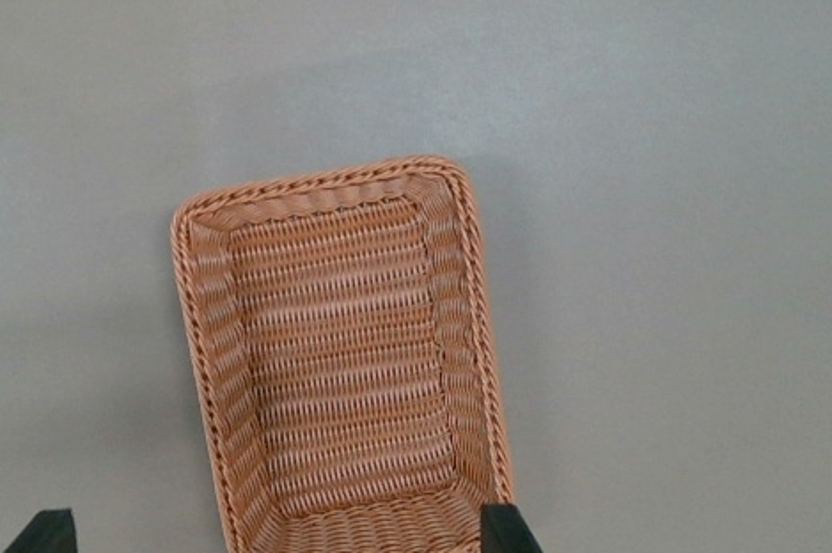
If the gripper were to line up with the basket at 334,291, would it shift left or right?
right
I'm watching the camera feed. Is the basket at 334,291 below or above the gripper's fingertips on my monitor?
above
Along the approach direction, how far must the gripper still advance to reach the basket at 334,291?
0.444 m
